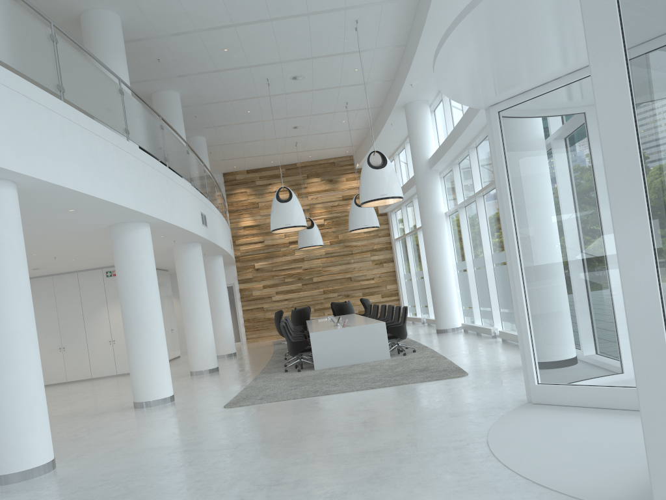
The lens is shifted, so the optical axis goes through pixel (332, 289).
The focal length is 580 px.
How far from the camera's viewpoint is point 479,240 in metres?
13.6

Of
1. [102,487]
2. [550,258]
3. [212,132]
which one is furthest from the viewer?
[212,132]

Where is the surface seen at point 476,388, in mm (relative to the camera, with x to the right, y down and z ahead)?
(1791, 1235, 7202)

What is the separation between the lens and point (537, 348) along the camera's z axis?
233 inches

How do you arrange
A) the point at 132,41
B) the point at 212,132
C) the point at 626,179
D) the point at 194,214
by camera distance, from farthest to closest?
the point at 212,132, the point at 194,214, the point at 132,41, the point at 626,179

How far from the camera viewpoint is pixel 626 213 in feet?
9.88

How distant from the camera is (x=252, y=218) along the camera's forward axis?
885 inches

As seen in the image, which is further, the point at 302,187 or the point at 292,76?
the point at 302,187

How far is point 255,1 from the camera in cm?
1013

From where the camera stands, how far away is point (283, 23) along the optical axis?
36.3 feet

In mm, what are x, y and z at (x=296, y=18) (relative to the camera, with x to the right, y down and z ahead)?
(-697, -5147, 10947)

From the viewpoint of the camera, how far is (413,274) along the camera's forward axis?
20742 mm

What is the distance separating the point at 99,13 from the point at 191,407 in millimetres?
6700

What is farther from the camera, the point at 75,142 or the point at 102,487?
the point at 75,142

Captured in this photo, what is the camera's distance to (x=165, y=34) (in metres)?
10.8

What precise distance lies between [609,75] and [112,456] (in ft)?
19.4

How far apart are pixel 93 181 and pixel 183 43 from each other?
5.14m

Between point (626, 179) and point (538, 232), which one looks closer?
point (626, 179)

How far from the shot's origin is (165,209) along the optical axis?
1018 centimetres

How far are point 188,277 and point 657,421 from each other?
1164cm

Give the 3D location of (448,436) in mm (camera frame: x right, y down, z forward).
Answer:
(1046, 1326, 5226)

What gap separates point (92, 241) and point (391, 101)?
871 centimetres

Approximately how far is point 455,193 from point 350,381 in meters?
7.14
